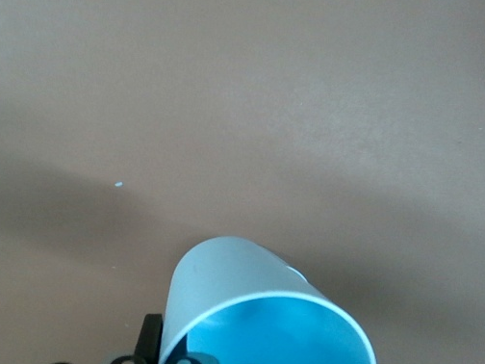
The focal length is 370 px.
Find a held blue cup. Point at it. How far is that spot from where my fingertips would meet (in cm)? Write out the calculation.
Where the fingertips would meet: at (165, 350), depth ≈ 16.4 cm
Held blue cup: at (262, 350), depth ≈ 18.5 cm
Ahead = object depth - fingertip depth = 18.5 - 16.4 = 2.1 cm
Right of the fingertips ≈ 4.7 cm
Down from the fingertips ≈ 0.8 cm
Total distance = √(ahead² + right² + down²) = √(2.1² + 4.7² + 0.8²) = 5.2 cm
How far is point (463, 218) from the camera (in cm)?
40.6
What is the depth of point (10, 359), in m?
0.412
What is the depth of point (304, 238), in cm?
39.9
